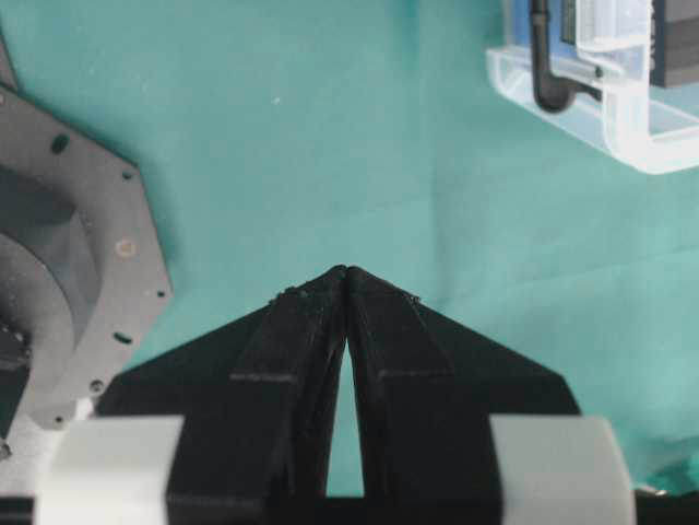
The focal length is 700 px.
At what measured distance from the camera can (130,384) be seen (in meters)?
0.095

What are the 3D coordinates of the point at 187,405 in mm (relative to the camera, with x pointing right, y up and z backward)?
(-20, -20, -94)

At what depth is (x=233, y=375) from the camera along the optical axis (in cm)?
10.5

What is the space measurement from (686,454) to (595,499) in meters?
0.614

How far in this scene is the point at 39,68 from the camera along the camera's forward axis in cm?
38.4

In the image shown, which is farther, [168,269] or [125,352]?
[168,269]

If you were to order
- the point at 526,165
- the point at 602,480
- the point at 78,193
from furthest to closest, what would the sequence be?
the point at 526,165, the point at 78,193, the point at 602,480

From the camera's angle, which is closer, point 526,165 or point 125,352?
point 125,352

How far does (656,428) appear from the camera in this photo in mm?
594

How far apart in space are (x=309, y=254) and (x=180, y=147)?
0.109 m

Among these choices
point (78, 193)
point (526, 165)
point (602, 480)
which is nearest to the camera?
point (602, 480)

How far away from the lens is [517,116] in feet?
1.493

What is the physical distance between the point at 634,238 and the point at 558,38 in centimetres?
23.2

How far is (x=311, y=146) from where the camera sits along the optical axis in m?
0.434

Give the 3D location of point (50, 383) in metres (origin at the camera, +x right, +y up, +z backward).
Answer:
(-0.159, -0.070, -0.385)

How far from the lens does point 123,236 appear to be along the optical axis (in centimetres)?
42.8

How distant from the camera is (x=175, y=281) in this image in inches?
17.77

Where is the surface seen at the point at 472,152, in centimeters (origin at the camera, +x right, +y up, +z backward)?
(8.9, 6.9, -45.8)

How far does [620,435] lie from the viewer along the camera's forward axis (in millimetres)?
588

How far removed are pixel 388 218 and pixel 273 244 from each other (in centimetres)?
7.8

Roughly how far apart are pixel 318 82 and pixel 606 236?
244 millimetres

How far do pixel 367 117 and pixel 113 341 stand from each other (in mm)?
219

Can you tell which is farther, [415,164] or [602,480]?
[415,164]
